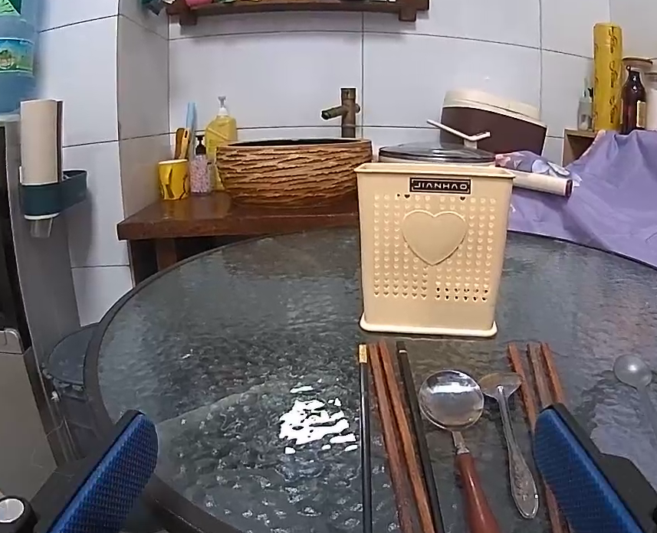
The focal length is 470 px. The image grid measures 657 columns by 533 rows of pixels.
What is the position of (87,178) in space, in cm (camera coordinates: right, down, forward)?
(-57.3, -21.2, 100.4)

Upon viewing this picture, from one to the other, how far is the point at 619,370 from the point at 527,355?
0.282ft

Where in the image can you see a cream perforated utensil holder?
(434, 259)

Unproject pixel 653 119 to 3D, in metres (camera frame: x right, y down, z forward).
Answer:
(0.916, -0.426, 1.056)

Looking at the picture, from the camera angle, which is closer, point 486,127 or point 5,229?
point 5,229

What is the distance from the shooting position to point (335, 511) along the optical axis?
0.236 meters

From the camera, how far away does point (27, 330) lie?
840 mm

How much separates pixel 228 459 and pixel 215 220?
76.7 centimetres

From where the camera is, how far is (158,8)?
1048mm

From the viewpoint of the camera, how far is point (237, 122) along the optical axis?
1.375 meters

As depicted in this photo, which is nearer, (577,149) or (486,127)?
(486,127)

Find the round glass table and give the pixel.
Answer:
[225, 343]

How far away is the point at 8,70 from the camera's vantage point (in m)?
0.754

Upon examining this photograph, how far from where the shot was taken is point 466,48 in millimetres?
1333

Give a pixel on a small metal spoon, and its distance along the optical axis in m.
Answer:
(513,450), 0.268 m

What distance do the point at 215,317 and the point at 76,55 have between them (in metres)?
0.838

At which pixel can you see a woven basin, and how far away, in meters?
(294,171), 1.001 meters

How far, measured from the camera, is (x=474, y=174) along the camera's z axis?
15.25 inches

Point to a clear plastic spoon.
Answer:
(632, 372)

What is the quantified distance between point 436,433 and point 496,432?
1.67 inches

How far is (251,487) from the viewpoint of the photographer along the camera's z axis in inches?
10.04

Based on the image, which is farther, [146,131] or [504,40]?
[504,40]

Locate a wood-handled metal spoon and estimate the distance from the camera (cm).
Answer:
(459, 450), 26.9 cm
